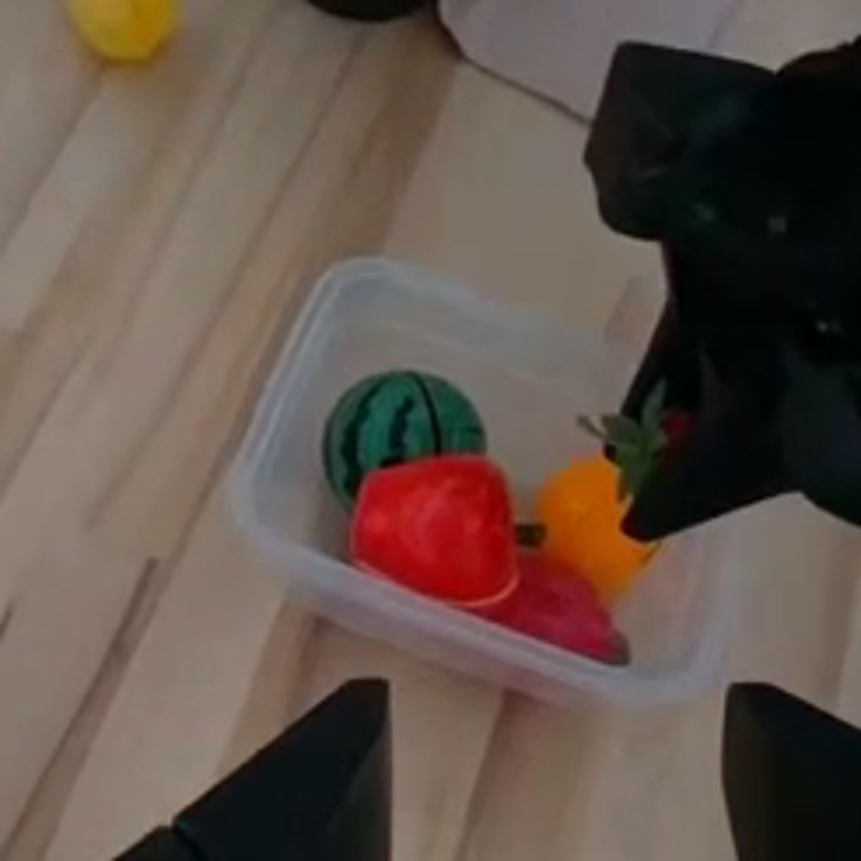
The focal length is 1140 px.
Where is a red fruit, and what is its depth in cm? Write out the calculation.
Pixel: (432, 519)
Edges: (351, 532), (512, 532)
Apparent size = 512 − 351 = 161 px
Physical size ≈ 5.4 cm
Distance from the camera = focal length × physical size ÷ apparent size = 1140 × 5.4 ÷ 161 = 38.2 cm
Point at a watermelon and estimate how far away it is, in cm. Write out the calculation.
Pixel: (400, 418)
Edges: (325, 454), (465, 399)
Apparent size = √((465 − 325)² + (454 − 399)²) = 150 px
Physical size ≈ 5.6 cm
Distance from the camera = focal length × physical size ÷ apparent size = 1140 × 5.6 ÷ 150 = 42.6 cm
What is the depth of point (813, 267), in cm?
28.9
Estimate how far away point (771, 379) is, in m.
0.285
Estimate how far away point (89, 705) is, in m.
0.411
